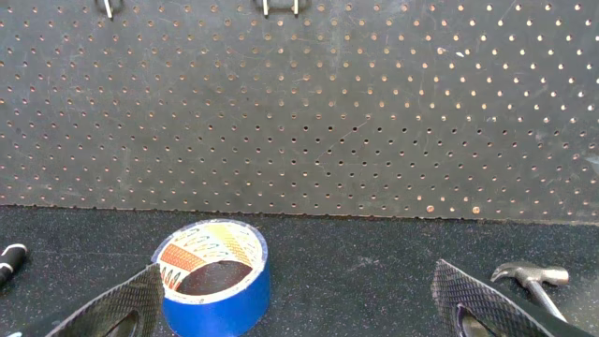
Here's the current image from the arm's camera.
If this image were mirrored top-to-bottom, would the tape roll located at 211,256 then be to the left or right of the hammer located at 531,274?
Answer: Left
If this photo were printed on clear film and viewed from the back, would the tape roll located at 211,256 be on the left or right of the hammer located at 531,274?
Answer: Right
